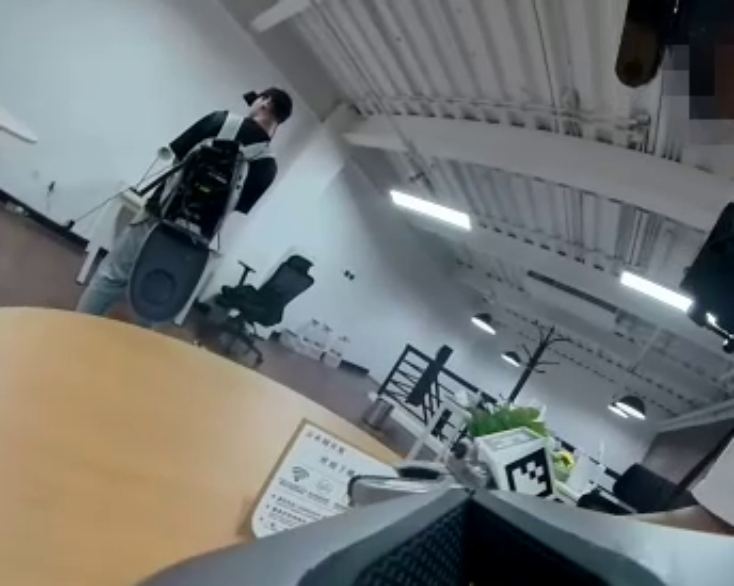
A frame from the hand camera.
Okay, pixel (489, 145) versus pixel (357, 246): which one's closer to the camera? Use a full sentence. Comparing pixel (489, 145) and pixel (357, 246), the smaller distance from the camera belongs to pixel (489, 145).
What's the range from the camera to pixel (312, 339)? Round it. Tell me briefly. The camera depth at pixel (312, 339) is 5.2 metres.
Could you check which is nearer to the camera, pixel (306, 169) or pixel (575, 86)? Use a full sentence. Between pixel (306, 169) and pixel (575, 86), the one more in the foreground is pixel (575, 86).
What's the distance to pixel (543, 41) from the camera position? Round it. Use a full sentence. In this image, the depth of pixel (543, 41) is roughly 1.6 metres.
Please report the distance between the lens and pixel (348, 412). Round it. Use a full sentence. From where the picture was taken, pixel (348, 412) is about 3.6 metres away.
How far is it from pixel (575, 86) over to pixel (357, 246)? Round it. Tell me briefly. As the crow flies, pixel (575, 86) to pixel (357, 246) is 3.8 metres.
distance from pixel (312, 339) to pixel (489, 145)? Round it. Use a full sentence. The real-world distance between pixel (312, 339) and pixel (489, 145) is approximately 3.8 metres.
